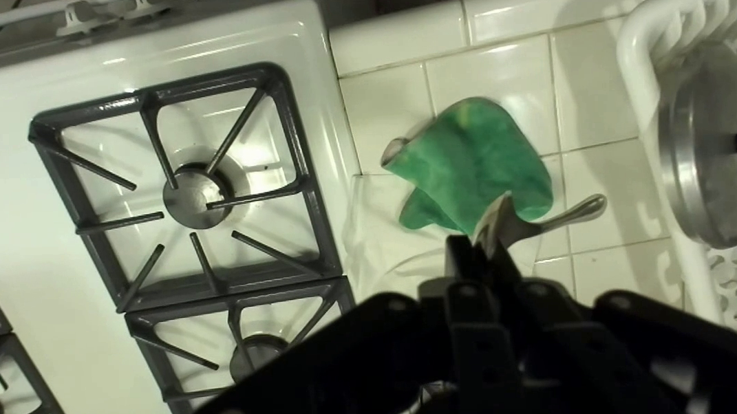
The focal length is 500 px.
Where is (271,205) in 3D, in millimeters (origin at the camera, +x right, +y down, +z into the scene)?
(-101, -2, 530)

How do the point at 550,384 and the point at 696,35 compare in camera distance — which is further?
the point at 696,35

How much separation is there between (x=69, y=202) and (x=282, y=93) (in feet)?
0.869

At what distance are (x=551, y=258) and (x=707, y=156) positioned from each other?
20.9 centimetres

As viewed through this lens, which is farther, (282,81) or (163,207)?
(163,207)

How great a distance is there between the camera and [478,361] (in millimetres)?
93

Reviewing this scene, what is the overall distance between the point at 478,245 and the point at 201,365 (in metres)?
0.543

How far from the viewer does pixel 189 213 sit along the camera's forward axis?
1.744 ft

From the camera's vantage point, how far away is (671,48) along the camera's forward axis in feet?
1.140

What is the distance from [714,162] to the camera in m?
0.347

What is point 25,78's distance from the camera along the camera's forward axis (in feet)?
1.646

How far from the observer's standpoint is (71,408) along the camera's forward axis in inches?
26.08

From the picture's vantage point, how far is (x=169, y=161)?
52.7 centimetres

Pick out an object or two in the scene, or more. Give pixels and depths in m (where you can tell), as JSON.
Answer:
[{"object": "silver spoon", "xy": [572, 213]}, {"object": "white dishrack", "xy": [638, 62], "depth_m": 0.335}]

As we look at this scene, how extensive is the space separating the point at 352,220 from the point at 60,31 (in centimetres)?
35.9

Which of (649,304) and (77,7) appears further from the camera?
(77,7)

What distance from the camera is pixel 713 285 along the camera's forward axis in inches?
15.48

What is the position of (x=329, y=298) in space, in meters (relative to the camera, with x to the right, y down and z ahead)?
(-0.041, 0.100, 0.548)
